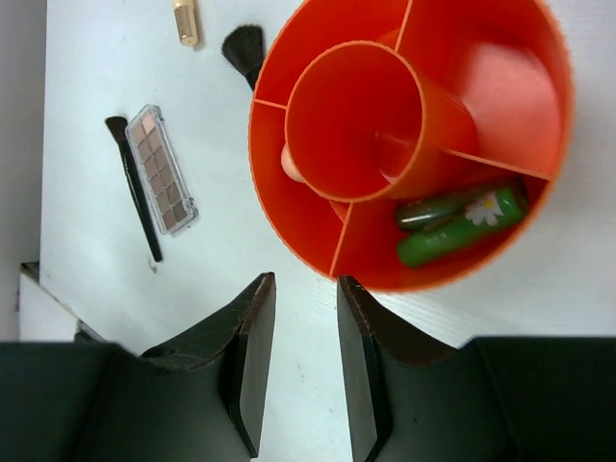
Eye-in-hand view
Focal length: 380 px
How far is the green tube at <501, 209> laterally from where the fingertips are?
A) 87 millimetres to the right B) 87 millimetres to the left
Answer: A
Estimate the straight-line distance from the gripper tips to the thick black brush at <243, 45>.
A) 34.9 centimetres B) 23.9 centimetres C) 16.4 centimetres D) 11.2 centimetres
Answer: B
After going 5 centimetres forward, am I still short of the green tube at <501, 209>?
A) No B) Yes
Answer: A
